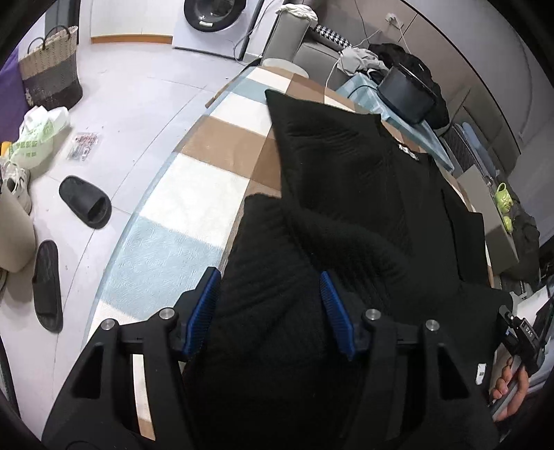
What depth would a depth sensor at the camera report for the black knit garment at pixel (364, 193), in mm? A rough figure will do.
234

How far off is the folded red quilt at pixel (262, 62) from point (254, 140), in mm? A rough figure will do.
Folded red quilt not visible.

Point to a checked table cover.
(221, 145)

Taking depth into account, what's the distance between point (345, 245) and point (232, 228), in mm? A rough figure will do.
91

